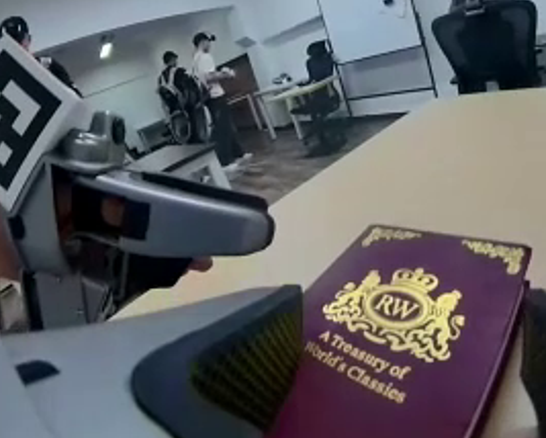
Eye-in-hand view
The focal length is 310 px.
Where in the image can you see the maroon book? (x=385, y=393)
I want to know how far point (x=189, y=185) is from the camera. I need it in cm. 23.9
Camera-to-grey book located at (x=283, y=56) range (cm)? Grey book not visible
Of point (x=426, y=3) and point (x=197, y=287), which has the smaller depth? point (x=197, y=287)
